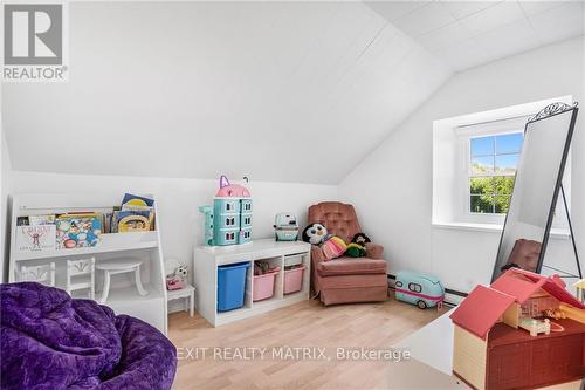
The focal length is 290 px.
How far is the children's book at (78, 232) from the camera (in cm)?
188.8
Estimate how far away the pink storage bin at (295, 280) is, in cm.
295.4
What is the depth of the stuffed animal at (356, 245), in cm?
317.7
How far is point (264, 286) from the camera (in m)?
2.75
